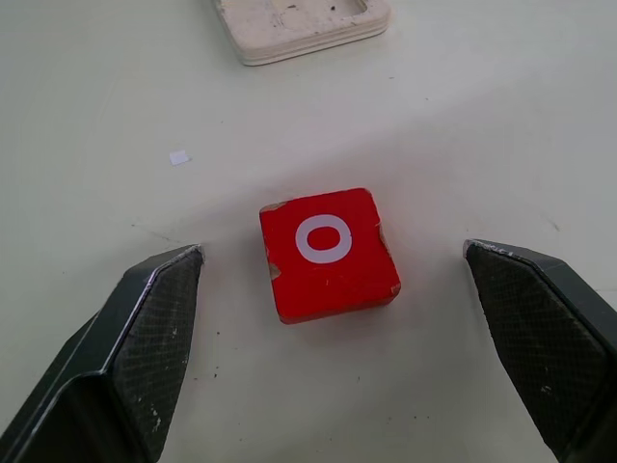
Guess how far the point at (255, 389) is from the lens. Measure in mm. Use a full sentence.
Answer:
Along the camera's viewing axis, the point at (255, 389) is 90 mm out.
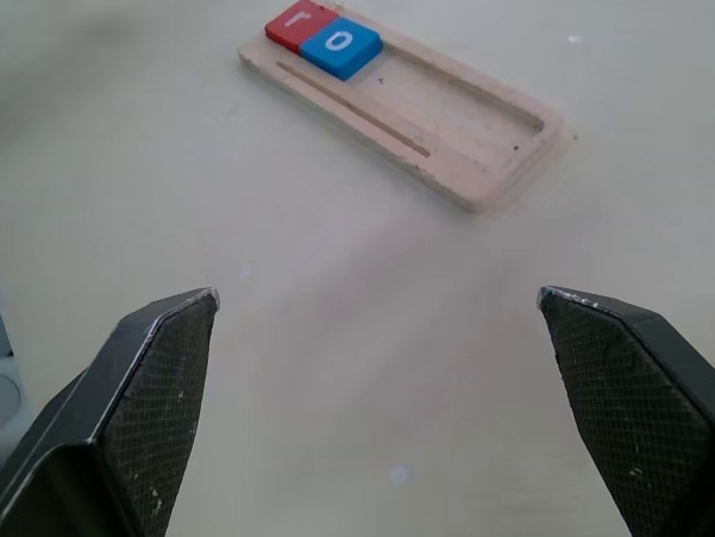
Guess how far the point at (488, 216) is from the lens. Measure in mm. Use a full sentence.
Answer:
Along the camera's viewing axis, the point at (488, 216) is 186 mm out.
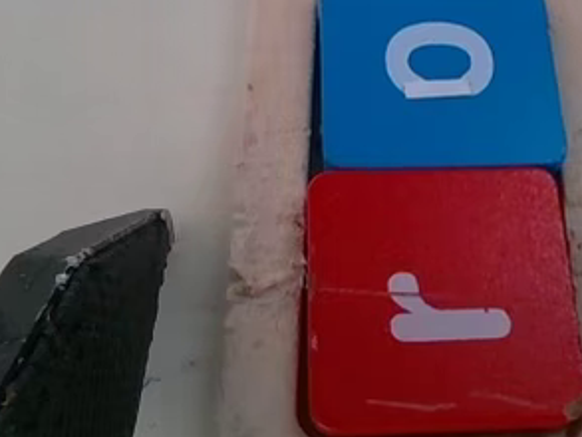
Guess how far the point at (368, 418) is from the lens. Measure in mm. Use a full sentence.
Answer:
Along the camera's viewing axis, the point at (368, 418) is 83 mm out.
